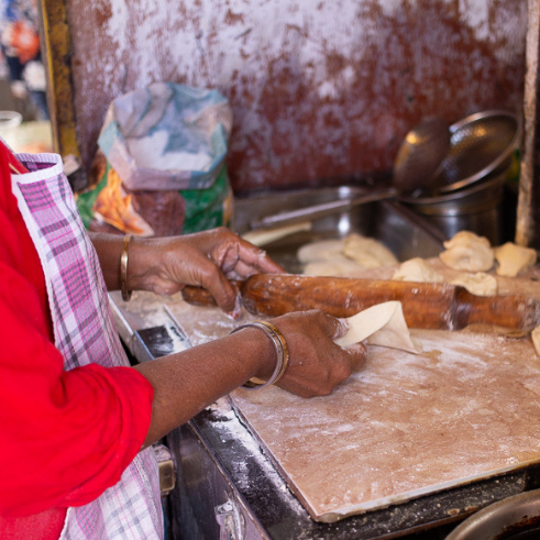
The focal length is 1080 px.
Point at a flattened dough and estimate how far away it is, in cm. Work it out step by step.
Pixel: (344, 256)
Endpoints: (299, 259), (392, 253)
Size in the image = sqrt((392 - 299)**2 + (259 - 253)**2) = 93 px
Physical size ~ 12.7 cm
Distance from the camera = focal length * physical size / size in the image = 1080 * 12.7 / 93 = 147.5 cm
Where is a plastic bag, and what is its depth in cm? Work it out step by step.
Pixel: (167, 136)
Endpoints: (98, 144), (231, 129)
Size in the image = sqrt((231 - 98)**2 + (144 - 129)**2) = 134 px
Physical size ~ 17.6 cm
Distance from the camera = focal length * physical size / size in the image = 1080 * 17.6 / 134 = 141.9 cm
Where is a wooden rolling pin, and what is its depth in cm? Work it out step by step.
Pixel: (371, 294)
Endpoints: (186, 287), (539, 313)
Size in the image = sqrt((539 - 186)**2 + (313 - 287)**2) = 354 px
Physical size ~ 36.8 cm
Distance from the camera = focal length * physical size / size in the image = 1080 * 36.8 / 354 = 112.3 cm
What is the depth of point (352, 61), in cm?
157.2
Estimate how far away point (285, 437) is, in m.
0.996
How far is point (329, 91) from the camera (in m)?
1.583
